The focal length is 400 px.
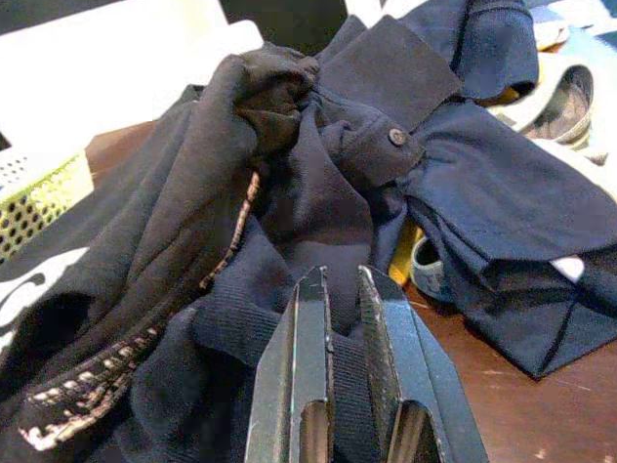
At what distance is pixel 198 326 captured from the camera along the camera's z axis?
0.114 meters

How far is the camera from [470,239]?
15.4cm

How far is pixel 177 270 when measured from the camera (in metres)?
0.116

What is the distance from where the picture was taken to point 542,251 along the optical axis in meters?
0.145

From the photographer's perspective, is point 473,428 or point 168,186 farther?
point 168,186

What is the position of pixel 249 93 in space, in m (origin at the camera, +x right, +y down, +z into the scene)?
(-0.025, -0.059, 0.168)

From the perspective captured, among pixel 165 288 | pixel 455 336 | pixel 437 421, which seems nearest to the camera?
pixel 437 421

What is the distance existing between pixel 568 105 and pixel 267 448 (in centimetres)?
21.8

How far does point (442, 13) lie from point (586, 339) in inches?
7.72

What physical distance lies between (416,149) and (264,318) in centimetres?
11.9

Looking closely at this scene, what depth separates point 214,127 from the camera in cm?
14.2

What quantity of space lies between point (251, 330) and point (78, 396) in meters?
0.050

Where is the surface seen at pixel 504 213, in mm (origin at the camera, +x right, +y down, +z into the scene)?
(79, -7, 159)

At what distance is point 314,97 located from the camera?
20.6 cm

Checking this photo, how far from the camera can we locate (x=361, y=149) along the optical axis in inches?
7.31

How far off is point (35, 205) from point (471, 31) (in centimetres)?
37.9

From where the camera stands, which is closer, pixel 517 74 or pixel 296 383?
pixel 296 383

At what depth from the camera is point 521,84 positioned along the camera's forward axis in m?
0.216

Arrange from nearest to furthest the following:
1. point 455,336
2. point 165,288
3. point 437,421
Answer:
point 437,421 → point 165,288 → point 455,336

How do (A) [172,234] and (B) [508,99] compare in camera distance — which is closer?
(A) [172,234]

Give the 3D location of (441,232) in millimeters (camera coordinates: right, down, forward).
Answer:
(55, 1, 164)

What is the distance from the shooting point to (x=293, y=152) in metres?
0.175

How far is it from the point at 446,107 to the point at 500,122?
0.034 meters
